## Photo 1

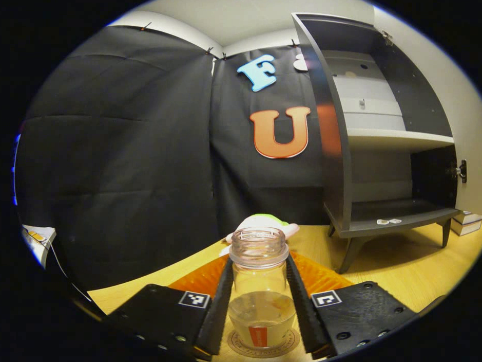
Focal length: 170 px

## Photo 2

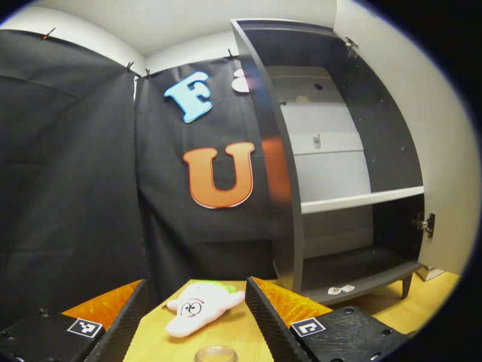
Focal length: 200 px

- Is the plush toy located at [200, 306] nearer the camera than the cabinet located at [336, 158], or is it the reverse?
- Of the plush toy located at [200, 306] and the cabinet located at [336, 158], the shallower in depth is the plush toy.
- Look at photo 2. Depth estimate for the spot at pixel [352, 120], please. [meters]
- The spot at pixel [352, 120] has a depth from the camera of 0.571 metres.
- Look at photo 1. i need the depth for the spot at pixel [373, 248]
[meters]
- The spot at pixel [373, 248] lies at roughly 0.301 metres from the camera.
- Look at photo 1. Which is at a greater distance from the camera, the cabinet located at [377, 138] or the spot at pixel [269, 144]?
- As for the cabinet located at [377, 138] and the spot at pixel [269, 144], the farther away is the spot at pixel [269, 144].
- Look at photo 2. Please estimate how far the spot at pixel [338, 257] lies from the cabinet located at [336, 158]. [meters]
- The segment joining the spot at pixel [338, 257] and the cabinet located at [336, 158] has a length of 0.335 metres.
